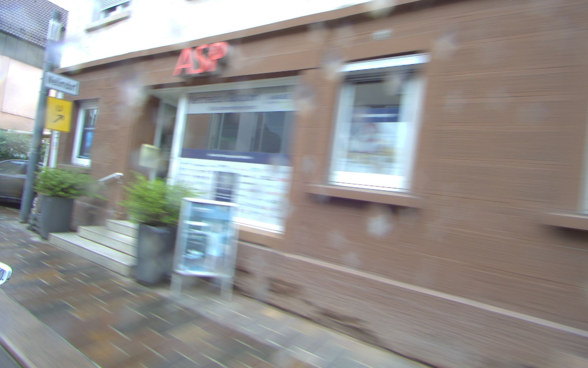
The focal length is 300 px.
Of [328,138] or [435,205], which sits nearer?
[435,205]

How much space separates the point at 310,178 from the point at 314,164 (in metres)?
0.16

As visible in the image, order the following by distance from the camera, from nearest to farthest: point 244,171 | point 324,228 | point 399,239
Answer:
point 399,239 < point 324,228 < point 244,171

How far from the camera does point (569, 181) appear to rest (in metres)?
2.43

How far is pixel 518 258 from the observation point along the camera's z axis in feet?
8.43

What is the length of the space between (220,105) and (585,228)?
4.56 meters

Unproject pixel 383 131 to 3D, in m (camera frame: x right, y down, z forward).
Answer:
(1.01, -0.67, 3.45)

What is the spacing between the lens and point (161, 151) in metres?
6.70

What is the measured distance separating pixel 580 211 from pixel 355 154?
2055mm

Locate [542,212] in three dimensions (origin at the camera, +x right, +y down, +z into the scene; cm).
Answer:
(206, 16, 251)

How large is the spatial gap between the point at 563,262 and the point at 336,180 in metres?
2.19

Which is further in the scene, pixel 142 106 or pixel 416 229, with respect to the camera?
pixel 142 106

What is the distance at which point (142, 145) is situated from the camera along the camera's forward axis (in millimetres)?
5780

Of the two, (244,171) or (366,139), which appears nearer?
(366,139)

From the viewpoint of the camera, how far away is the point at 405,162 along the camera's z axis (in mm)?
3301

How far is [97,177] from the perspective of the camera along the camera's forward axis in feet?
20.0

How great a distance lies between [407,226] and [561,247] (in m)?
1.18

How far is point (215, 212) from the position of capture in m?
3.80

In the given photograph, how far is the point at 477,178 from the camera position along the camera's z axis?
109 inches

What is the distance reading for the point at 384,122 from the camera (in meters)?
3.45

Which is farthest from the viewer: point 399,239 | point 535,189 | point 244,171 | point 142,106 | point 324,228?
point 142,106

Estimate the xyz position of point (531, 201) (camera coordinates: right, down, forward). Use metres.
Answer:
(1.99, 0.08, 2.55)

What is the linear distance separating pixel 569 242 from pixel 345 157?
7.13 feet
